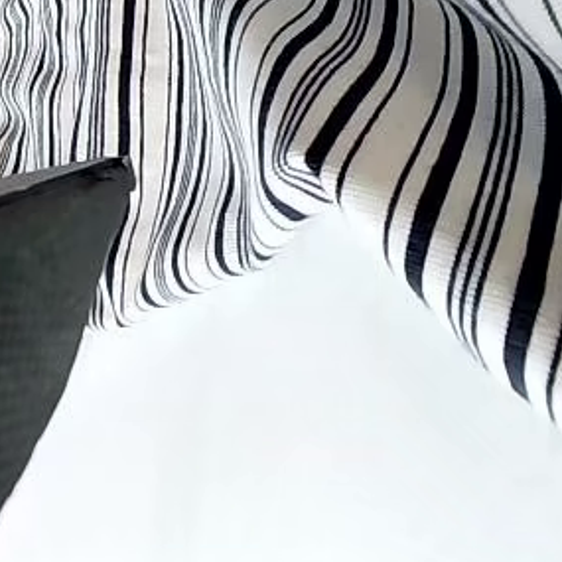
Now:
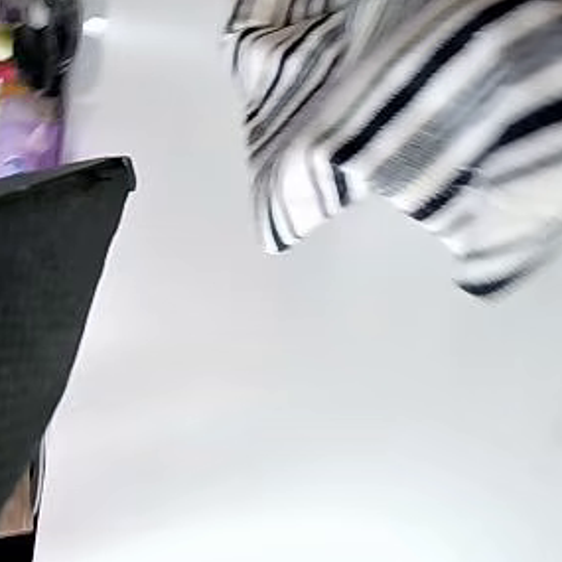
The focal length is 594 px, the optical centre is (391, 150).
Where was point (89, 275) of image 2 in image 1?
on the gripper
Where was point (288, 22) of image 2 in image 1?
out of view
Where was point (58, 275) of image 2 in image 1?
on the gripper
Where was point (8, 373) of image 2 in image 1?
on the gripper
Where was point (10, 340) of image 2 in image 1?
on the gripper
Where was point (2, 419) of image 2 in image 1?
on the gripper
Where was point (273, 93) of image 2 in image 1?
out of view
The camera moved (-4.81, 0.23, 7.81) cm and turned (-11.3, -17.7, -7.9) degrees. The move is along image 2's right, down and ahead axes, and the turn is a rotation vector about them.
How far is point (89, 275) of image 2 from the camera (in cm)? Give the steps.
In image 1: it moves with the camera, so can't triangulate
Depth ≈ 8.5 cm
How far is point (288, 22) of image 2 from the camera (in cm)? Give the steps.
In image 1: out of view, so can't triangulate
Depth ≈ 18.2 cm
